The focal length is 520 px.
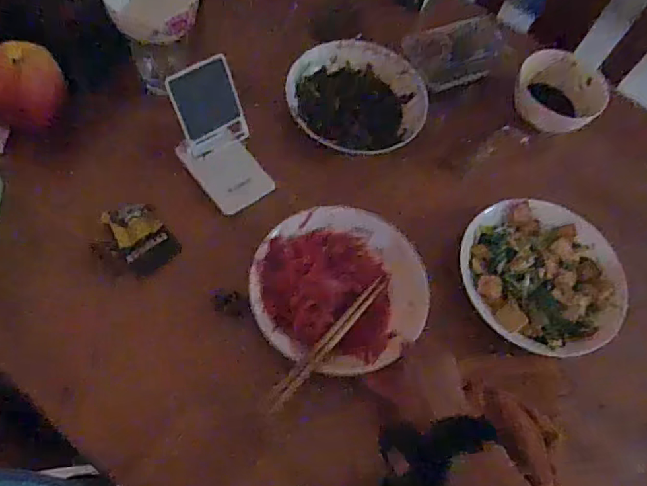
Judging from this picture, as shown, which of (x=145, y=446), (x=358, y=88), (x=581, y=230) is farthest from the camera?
(x=358, y=88)

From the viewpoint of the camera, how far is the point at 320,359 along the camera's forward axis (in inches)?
22.59

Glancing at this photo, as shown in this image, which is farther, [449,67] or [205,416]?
[449,67]

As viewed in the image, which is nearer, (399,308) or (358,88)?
(399,308)

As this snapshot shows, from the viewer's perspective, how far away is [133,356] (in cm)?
56.7

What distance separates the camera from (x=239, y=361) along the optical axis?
0.580 m

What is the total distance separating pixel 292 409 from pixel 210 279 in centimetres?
18.1

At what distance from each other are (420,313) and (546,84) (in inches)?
15.84

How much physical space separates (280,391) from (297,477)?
0.294 ft

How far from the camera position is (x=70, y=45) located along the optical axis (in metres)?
0.664

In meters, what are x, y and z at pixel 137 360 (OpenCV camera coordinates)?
(-0.209, 0.132, 0.567)

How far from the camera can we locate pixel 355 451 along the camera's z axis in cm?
53.5

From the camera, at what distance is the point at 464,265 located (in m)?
0.653

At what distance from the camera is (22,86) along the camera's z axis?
0.632 meters

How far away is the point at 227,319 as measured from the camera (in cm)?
59.6

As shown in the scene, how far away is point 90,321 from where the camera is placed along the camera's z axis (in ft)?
1.853

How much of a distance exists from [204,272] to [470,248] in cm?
32.9

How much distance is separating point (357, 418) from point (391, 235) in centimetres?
23.2

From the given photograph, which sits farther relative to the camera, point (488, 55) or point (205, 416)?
point (488, 55)

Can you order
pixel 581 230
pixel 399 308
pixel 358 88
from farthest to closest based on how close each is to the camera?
1. pixel 358 88
2. pixel 581 230
3. pixel 399 308

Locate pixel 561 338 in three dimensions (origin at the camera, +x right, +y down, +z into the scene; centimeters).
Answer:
(27.7, 11.3, 63.0)

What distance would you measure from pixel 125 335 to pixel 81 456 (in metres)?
0.133

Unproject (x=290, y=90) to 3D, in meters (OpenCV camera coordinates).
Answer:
(-0.046, -0.206, 0.724)
